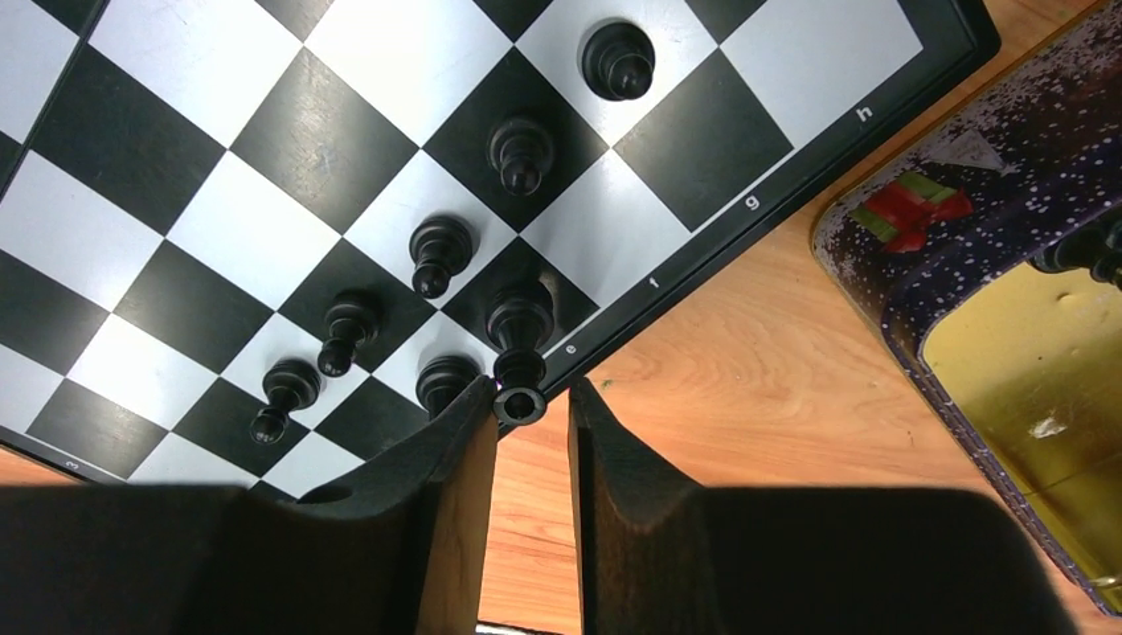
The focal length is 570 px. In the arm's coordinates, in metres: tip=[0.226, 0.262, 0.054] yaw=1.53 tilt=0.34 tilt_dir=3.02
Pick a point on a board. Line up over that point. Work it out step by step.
Board: pixel (244, 135)
Where the gripper would land: (533, 349)
Gap right in the picture ≈ -0.065 m
Gap up in the picture ≈ 0.062 m
Picture right, in the arm's axes = (cos(yaw), sin(yaw)) = (cos(1.53), sin(1.53)) = (0.041, 0.999)
Picture up, in the arm's axes = (-sin(yaw), cos(yaw)) = (-0.999, 0.041)
Move = gap right × picture right + gap up × picture up = -0.065 × (0.041, 0.999) + 0.062 × (-0.999, 0.041) = (-0.065, -0.062) m
New position = tip + move = (0.226, 0.262) + (-0.065, -0.062) = (0.161, 0.200) m
Distance to move = √((-0.065)² + (-0.062)²) = 0.090 m
Already lined up (within 0.02 m)? 0.090 ≥ 0.02, so no
